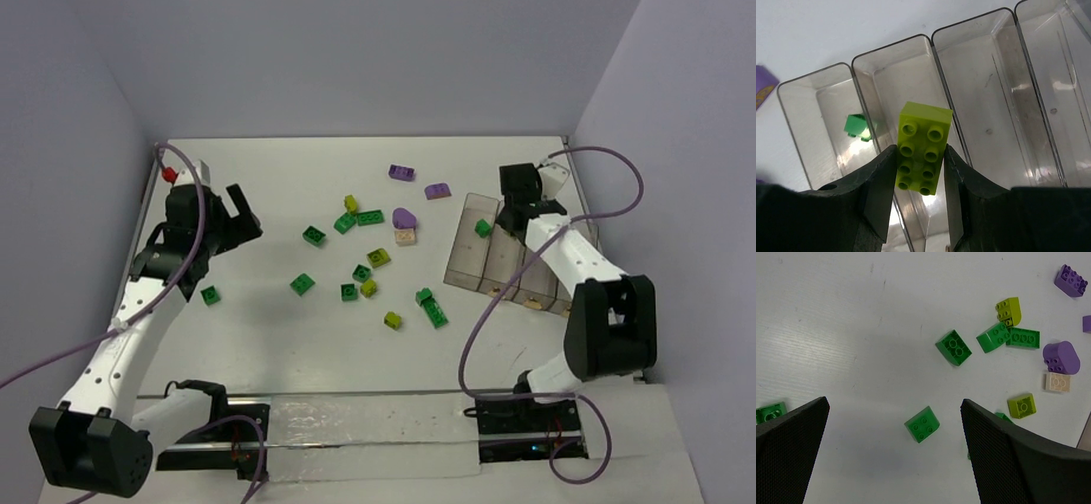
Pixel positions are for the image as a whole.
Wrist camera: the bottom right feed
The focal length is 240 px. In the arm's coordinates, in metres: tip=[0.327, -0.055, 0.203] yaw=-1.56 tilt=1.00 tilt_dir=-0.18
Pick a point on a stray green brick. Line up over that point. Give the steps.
Stray green brick: at (770, 412)
Where the gripper would land: (860, 398)
Gap right in the picture ≈ -0.111 m
Gap up in the picture ≈ -0.019 m
Picture right, in the arm's axes = (cos(yaw), sin(yaw)) = (cos(-1.56), sin(-1.56)) = (0.011, -1.000)
Picture up, in the arm's axes = (-sin(yaw), cos(yaw)) = (1.000, 0.011)
Move = gap right × picture right + gap up × picture up = -0.111 × (0.011, -1.000) + (-0.019) × (1.000, 0.011) = (-0.020, 0.111) m
Target = tip + move = (0.327, -0.055) + (-0.020, 0.111) = (0.307, 0.056) m
Distance to move = √((-0.020)² + 0.111²) = 0.113 m
Lined up before moving (within 0.02 m)? 0.113 ≥ 0.02, so no
